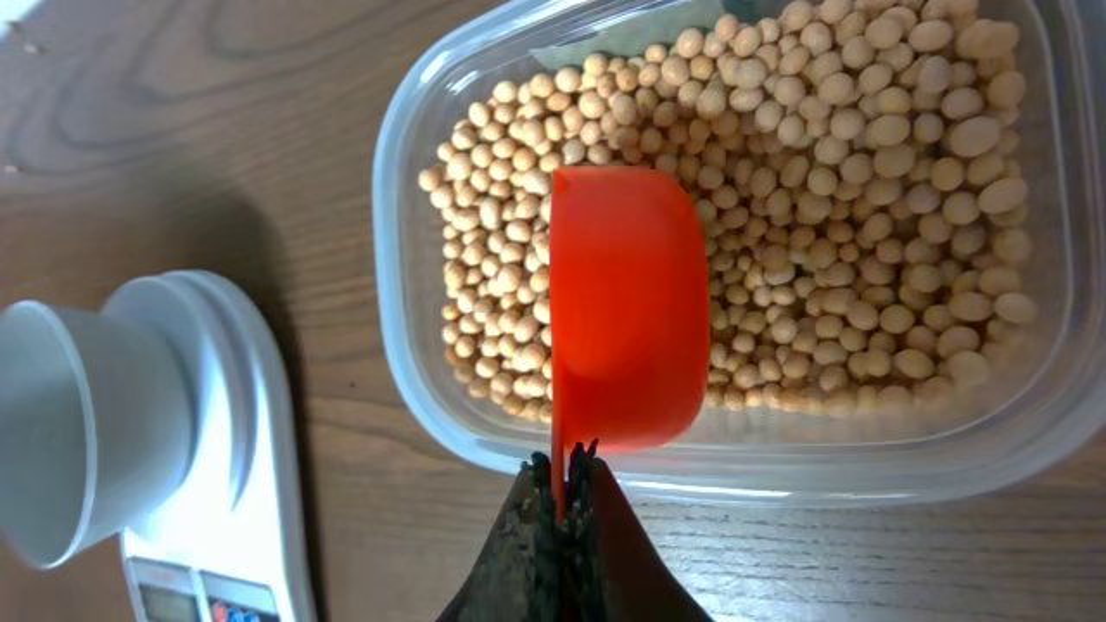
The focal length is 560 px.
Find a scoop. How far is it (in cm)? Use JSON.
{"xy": [628, 253], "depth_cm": 11.0}
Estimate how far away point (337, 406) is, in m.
0.275
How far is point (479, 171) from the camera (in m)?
0.158
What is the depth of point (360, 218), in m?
0.265
